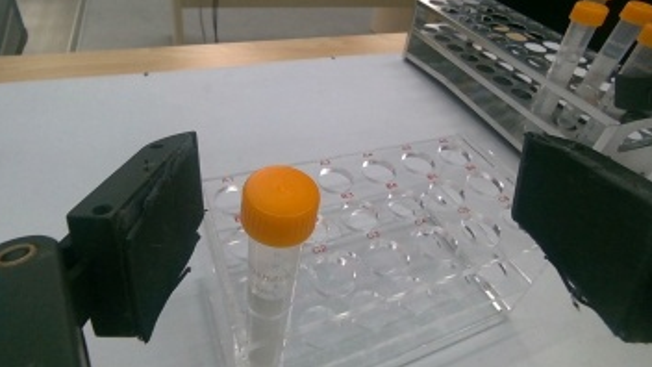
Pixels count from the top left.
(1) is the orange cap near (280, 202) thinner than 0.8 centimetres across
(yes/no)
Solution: no
